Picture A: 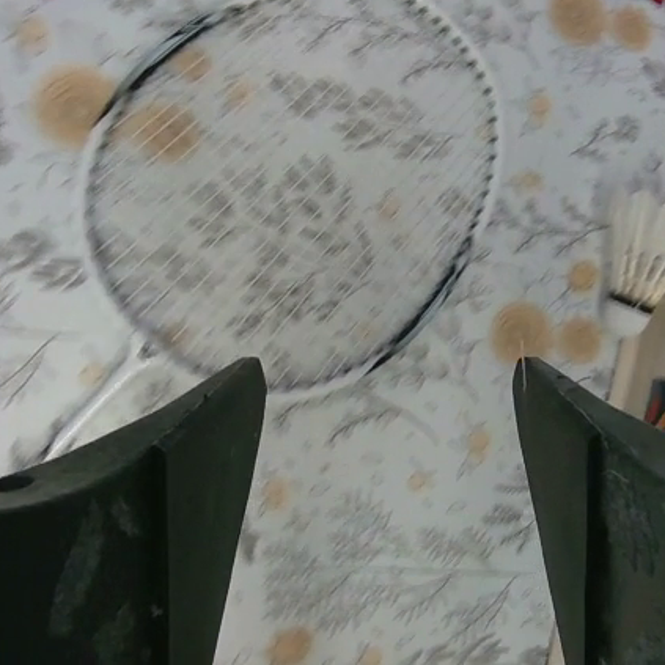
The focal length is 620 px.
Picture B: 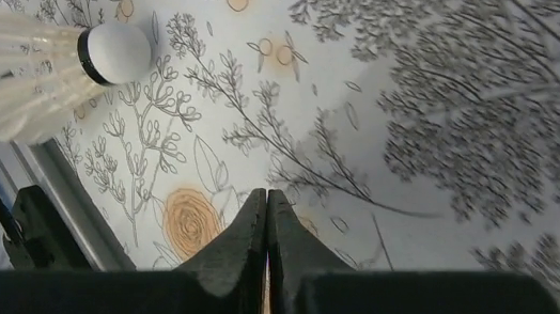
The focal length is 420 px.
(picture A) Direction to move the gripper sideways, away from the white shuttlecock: left.
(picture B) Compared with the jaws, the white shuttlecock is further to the left in the image.
